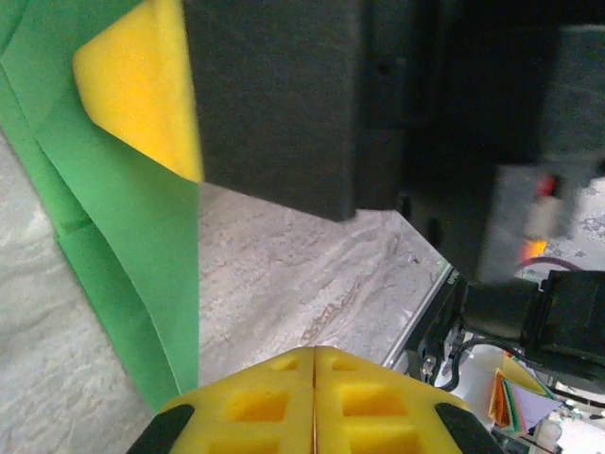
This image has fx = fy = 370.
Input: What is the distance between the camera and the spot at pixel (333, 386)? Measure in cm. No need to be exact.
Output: 7
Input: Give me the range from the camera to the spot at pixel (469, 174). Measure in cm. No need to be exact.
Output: 7
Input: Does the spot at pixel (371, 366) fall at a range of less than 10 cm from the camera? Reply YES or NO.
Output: YES
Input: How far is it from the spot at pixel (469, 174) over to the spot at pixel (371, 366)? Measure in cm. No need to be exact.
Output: 4
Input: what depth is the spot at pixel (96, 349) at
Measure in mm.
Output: 106
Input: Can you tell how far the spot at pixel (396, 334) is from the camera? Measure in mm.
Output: 276
